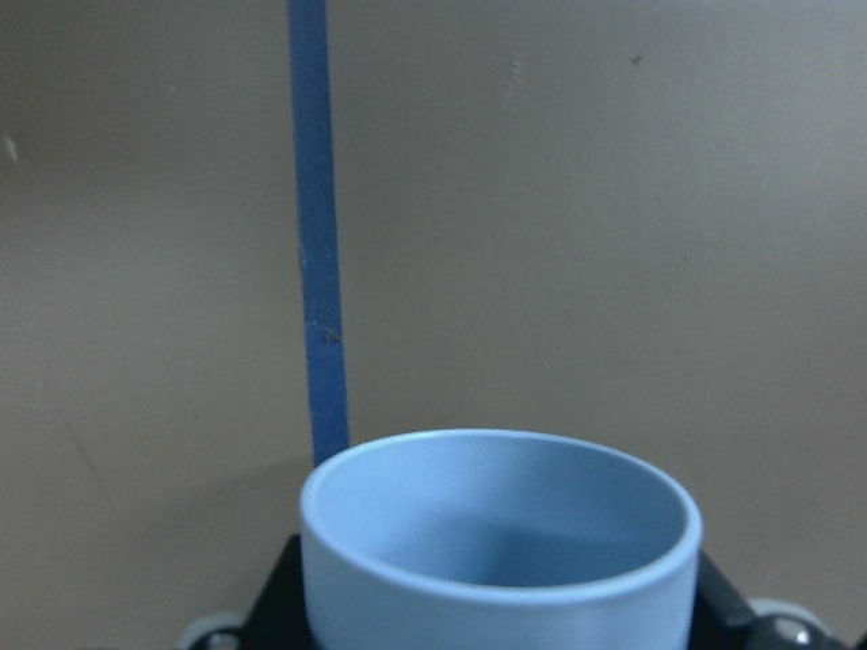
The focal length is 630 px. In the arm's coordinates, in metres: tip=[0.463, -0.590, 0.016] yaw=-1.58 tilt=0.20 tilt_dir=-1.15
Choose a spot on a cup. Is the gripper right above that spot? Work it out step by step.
Cup: at (455, 538)
Going straight down, the gripper lands at: (483, 553)
Error right in the picture ≈ -0.008 m
Error up in the picture ≈ 0.007 m
Picture right, in the arm's axes = (cos(yaw), sin(yaw)) = (cos(-1.58), sin(-1.58)) = (-0.009, -1.000)
Picture up, in the arm's axes = (-sin(yaw), cos(yaw)) = (1.000, -0.009)
Move = error right × picture right + error up × picture up = -0.008 × (-0.009, -1.000) + 0.007 × (1.000, -0.009) = (0.007, 0.008) m
Target = tip + move = (0.463, -0.590) + (0.007, 0.008) = (0.470, -0.582) m
Distance to move = √(0.007² + 0.008²) = 0.011 m
Lined up (within 0.02 m)? 0.011 < 0.02, so yes
